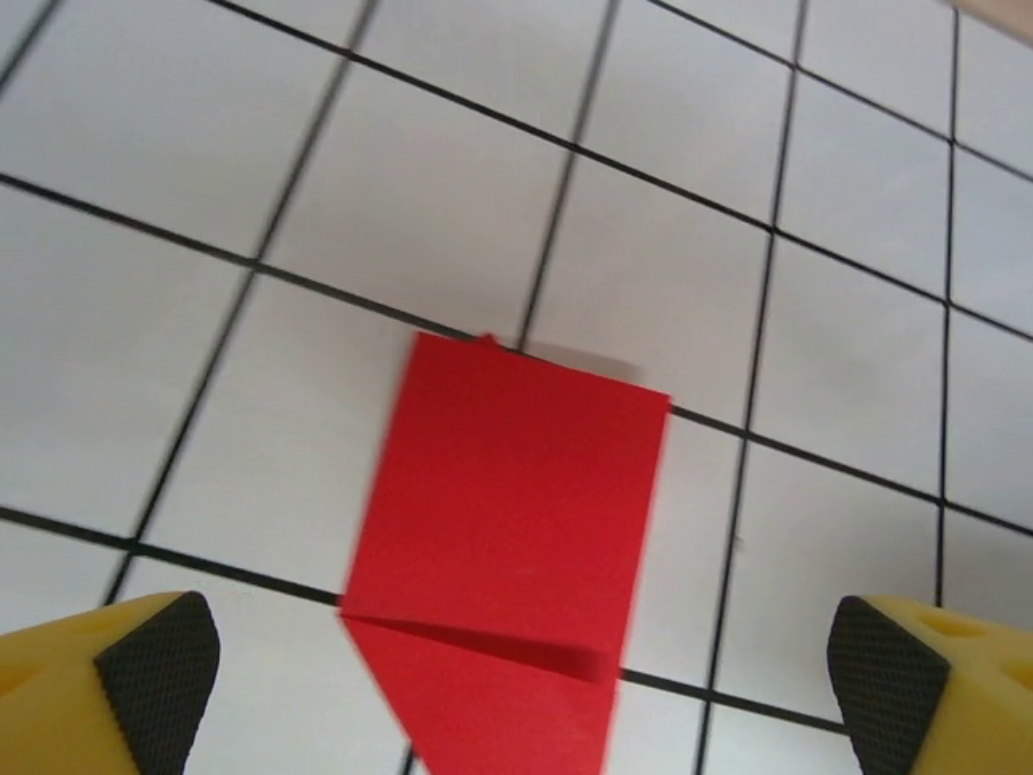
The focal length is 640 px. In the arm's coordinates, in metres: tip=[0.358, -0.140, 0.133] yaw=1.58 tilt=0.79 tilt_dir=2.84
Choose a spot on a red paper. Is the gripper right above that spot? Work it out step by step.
Red paper: pixel (486, 604)
Spot straight below the gripper: (408, 598)
Offset right in the picture: about 0.025 m
Offset up in the picture: about -0.002 m
Picture right, in the arm's axes = (cos(yaw), sin(yaw)) = (cos(1.58), sin(1.58)) = (-0.009, 1.000)
Picture up, in the arm's axes = (-sin(yaw), cos(yaw)) = (-1.000, -0.009)
Move = offset right * picture right + offset up * picture up = 0.025 * (-0.009, 1.000) + (-0.002) * (-1.000, -0.009) = (0.002, 0.025) m
Target = tip + move = (0.358, -0.140) + (0.002, 0.025) = (0.360, -0.115) m
Length of the move = sqrt(0.002^2 + 0.025^2) = 0.025 m
Lined up (within 0.02 m)? 0.025 >= 0.02, so no
